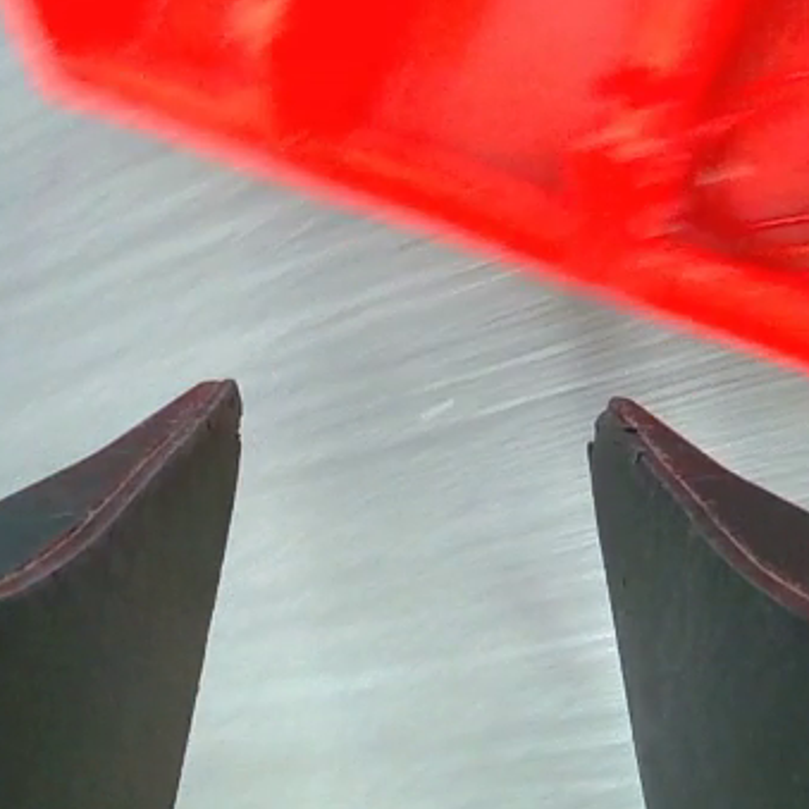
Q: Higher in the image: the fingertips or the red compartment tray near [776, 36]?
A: the red compartment tray near [776, 36]
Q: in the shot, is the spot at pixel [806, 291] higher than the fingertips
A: yes
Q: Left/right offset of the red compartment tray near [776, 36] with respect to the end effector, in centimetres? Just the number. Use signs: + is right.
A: 11.5
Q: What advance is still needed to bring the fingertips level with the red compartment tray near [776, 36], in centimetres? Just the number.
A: 17.7
